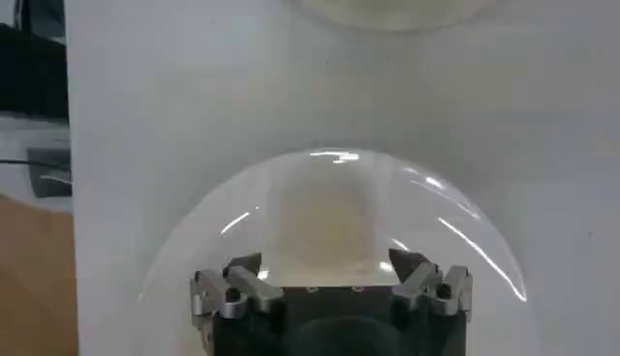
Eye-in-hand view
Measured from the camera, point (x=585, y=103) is 268 mm away.
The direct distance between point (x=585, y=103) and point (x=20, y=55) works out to 856 mm.
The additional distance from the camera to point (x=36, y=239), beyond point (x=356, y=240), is 746 mm.
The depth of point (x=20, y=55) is 583 mm.
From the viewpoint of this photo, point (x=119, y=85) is 264 mm away.
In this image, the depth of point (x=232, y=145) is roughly 264 mm.
